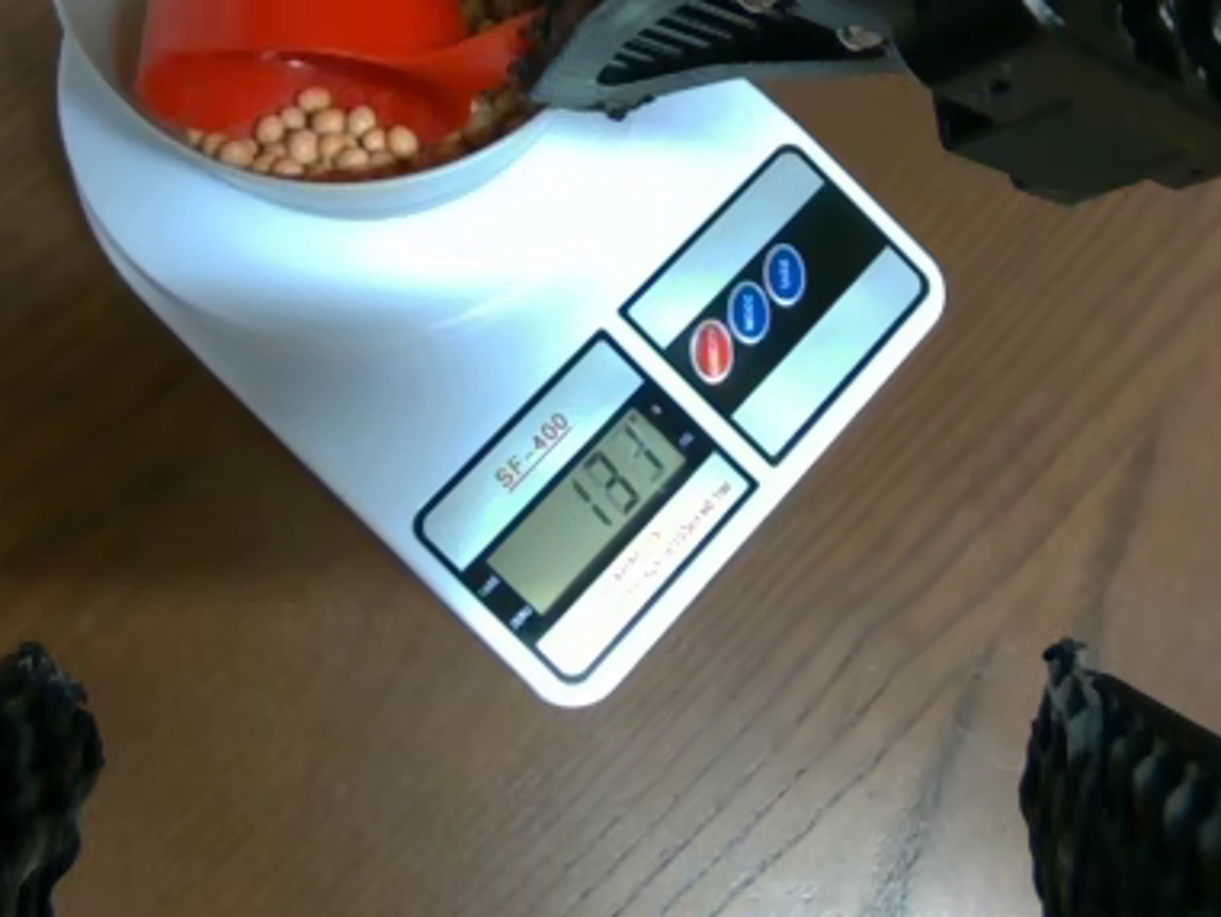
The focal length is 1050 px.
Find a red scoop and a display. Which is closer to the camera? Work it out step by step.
Red scoop: pixel (299, 4), depth: about 18.0 cm
Display: pixel (620, 476), depth: about 25.5 cm
Comparison: 18.0 < 25.5
Closer: red scoop
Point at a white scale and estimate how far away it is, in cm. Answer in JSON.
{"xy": [565, 360], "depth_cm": 25.7}
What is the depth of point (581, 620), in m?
0.25
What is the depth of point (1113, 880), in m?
0.09
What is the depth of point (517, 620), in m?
0.24
